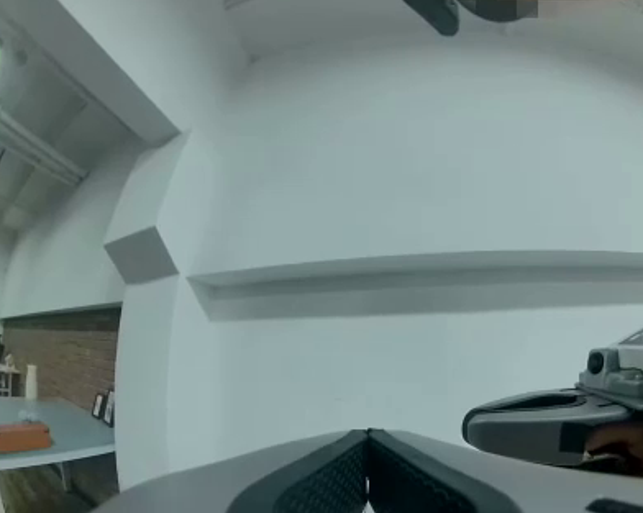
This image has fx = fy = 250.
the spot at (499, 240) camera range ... 62 centimetres
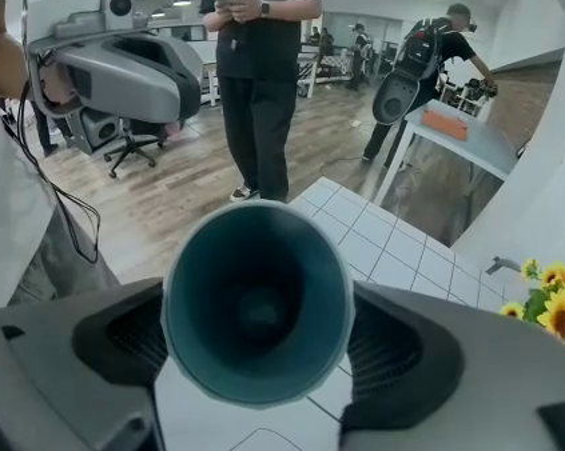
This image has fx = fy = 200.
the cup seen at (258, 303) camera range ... 13 centimetres
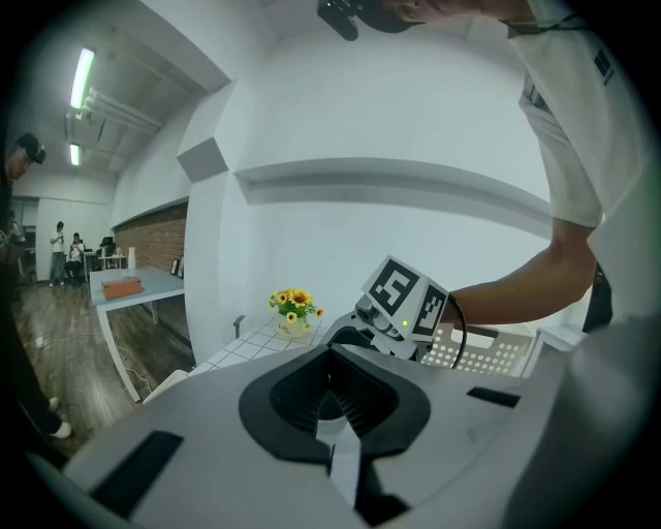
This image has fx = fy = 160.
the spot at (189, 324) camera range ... 89 centimetres
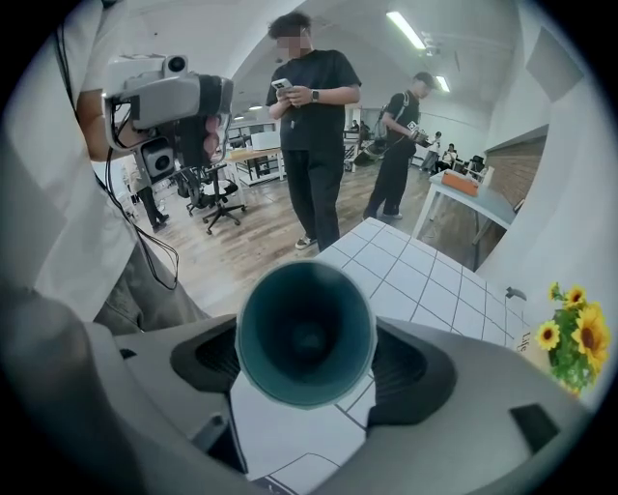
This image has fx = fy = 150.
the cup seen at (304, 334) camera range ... 11 centimetres
